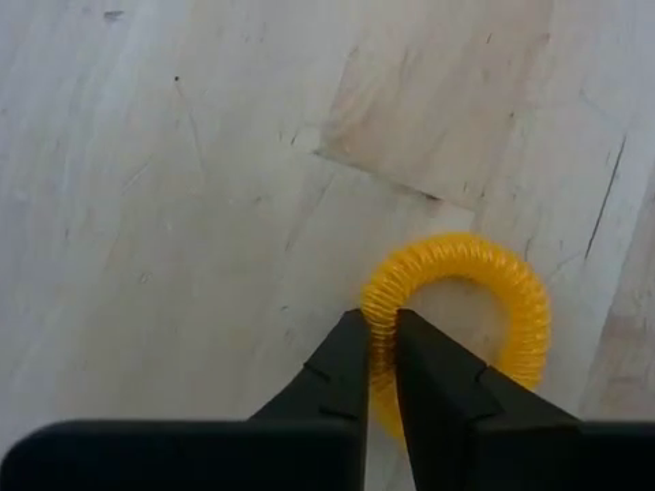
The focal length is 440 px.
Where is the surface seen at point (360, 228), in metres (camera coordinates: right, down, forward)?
(0.008, -0.004, 0.102)

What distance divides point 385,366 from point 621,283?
0.222 feet

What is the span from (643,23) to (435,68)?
5.9 cm

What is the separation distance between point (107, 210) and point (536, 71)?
0.105 metres

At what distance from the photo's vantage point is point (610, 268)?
0.366ft

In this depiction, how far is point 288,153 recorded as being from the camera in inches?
3.90

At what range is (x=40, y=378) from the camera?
0.094 meters

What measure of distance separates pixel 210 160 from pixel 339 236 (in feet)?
0.107

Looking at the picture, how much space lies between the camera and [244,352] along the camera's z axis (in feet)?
0.326

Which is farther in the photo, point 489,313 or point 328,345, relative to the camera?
point 489,313

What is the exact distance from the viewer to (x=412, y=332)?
0.091 meters

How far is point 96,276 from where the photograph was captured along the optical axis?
0.094 m

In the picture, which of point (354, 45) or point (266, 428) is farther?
point (354, 45)

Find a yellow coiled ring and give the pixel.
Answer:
(456, 328)

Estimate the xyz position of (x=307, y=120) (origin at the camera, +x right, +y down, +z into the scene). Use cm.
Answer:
(-0.4, -2.8, 9.9)

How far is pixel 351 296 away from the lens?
102 mm

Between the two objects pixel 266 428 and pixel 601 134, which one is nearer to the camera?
pixel 266 428

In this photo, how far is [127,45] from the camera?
0.094 m
